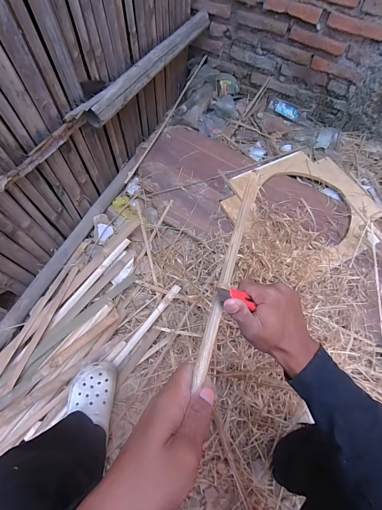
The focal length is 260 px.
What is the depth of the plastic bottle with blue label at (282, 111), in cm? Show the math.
Edges: (269, 102), (298, 116)
Physical span ≈ 14.5 cm
Span in pixels = √((298 - 269)² + (116 - 102)²) = 32 px
Depth = focal length × physical span / span in pixels = 260 × 14.5 / 32 = 117.8 cm
